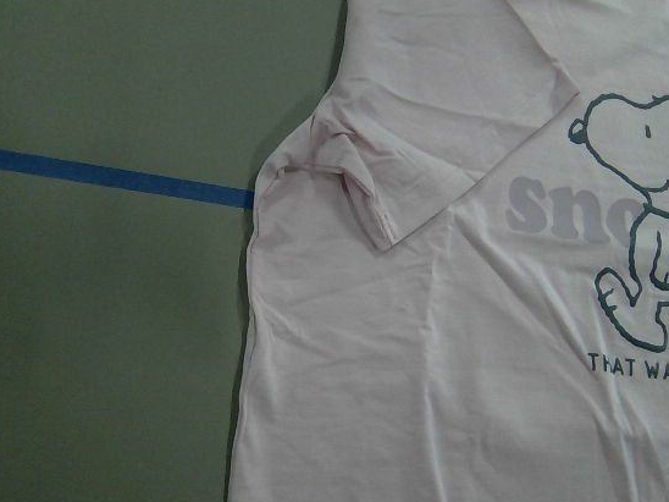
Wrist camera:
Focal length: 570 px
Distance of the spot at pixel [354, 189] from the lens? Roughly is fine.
0.31 m.
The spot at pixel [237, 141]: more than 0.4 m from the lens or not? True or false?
False.
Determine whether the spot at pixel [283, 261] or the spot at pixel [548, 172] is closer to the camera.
The spot at pixel [283, 261].
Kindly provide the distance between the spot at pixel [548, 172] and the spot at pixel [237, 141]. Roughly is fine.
0.19 m.
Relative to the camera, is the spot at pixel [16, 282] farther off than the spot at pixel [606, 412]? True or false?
False.
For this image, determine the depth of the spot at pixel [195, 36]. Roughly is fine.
0.31 m.
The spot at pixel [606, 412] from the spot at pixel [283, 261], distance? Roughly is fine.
0.20 m.
